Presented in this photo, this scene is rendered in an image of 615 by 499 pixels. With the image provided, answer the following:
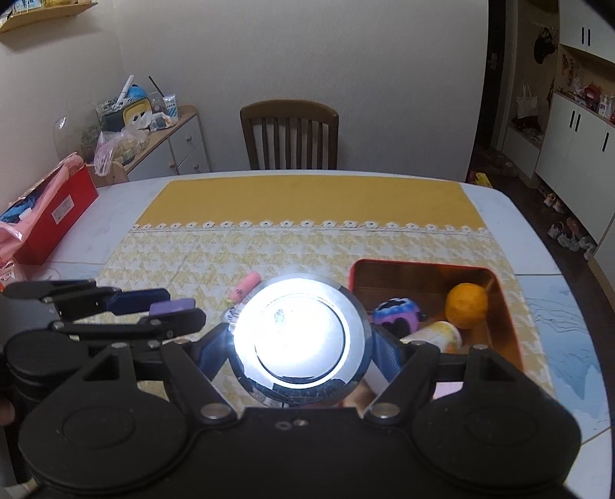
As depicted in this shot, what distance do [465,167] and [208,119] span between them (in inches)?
49.78

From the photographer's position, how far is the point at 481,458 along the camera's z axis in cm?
3.6

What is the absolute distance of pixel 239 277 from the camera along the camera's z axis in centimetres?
39.8

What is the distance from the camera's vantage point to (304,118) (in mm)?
1031

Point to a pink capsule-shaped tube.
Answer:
(248, 288)

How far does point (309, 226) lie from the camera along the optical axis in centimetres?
46.7

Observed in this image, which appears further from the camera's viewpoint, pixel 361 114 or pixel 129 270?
pixel 361 114

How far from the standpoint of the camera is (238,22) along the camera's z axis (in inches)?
32.69

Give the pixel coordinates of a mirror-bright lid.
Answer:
(298, 338)

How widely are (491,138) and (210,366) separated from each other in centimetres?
342.4

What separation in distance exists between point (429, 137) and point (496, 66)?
81.75 inches

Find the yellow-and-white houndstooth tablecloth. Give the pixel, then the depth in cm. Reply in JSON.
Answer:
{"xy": [185, 253], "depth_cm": 44.1}

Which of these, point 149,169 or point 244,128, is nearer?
point 149,169

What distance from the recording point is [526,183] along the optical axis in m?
2.004

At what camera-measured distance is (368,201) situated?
1.674 feet

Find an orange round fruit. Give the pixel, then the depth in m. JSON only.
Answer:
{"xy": [466, 305], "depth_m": 0.276}

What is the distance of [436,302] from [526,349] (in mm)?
146

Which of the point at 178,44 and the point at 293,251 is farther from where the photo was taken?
the point at 178,44

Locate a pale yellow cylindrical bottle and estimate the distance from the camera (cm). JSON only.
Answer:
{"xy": [436, 336], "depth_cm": 24.2}

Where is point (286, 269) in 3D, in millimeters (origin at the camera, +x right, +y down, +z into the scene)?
(-22, 10, 404)

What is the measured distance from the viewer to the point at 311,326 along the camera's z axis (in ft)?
0.395

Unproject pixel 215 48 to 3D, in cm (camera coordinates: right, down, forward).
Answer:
(-36.3, -89.3, 91.0)
